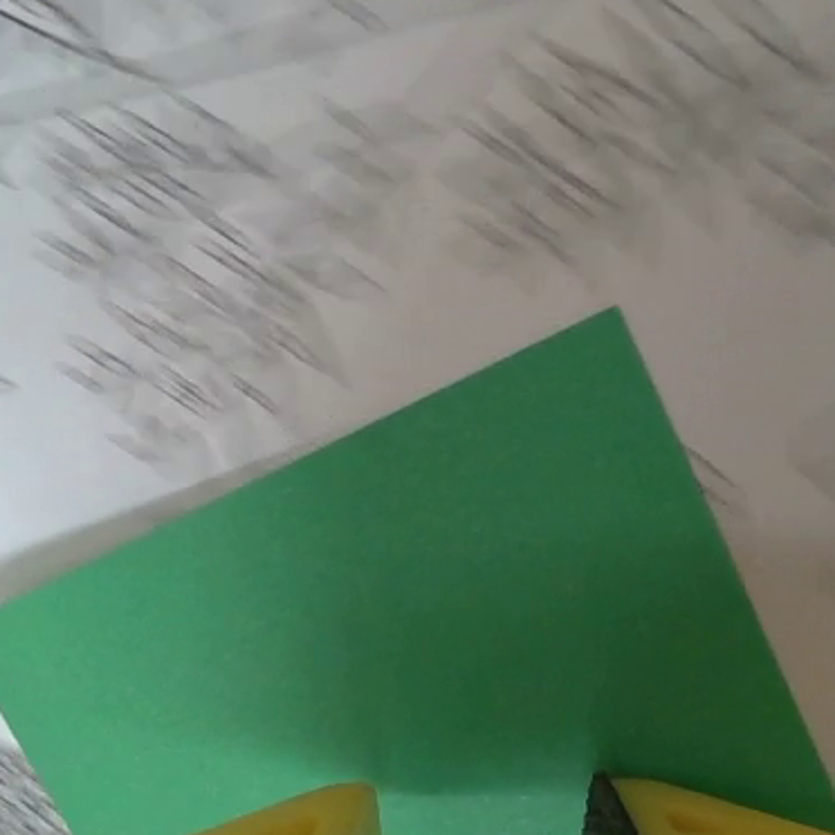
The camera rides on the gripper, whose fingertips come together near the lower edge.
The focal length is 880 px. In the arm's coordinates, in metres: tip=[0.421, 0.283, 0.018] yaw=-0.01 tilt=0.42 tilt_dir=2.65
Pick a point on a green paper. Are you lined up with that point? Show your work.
Green paper: at (479, 604)
Spot straight below the gripper: (502, 806)
Gap right in the image ≈ -0.002 m
Gap up in the image ≈ 0.023 m
Image right, in the arm's axes = (cos(yaw), sin(yaw)) = (cos(-0.01), sin(-0.01)) = (1.000, -0.010)
Image up, in the arm's axes = (-sin(yaw), cos(yaw)) = (0.010, 1.000)
Move = gap right × image right + gap up × image up = -0.002 × (1.000, -0.010) + 0.023 × (0.010, 1.000) = (-0.002, 0.023) m
New position = tip + move = (0.421, 0.283) + (-0.002, 0.023) = (0.419, 0.306) m
Distance to move = √((-0.002)² + 0.023²) = 0.023 m
Lined up (within 0.02 m)? 0.023 ≥ 0.02, so no
